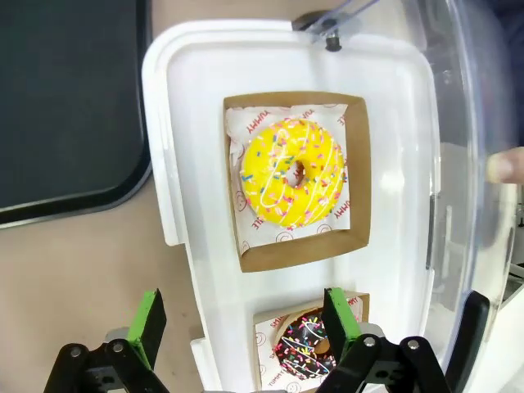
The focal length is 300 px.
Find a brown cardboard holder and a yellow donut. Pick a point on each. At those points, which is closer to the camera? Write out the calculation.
Brown cardboard holder: at (291, 253), depth ≈ 26.3 cm
Yellow donut: at (291, 141), depth ≈ 22.6 cm
Depths: 22.6 < 26.3
Closer to the camera: yellow donut
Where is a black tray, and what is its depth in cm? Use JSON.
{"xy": [75, 151], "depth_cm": 21.5}
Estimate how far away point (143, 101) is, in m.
0.225
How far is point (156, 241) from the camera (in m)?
0.251
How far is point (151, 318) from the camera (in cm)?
11.4
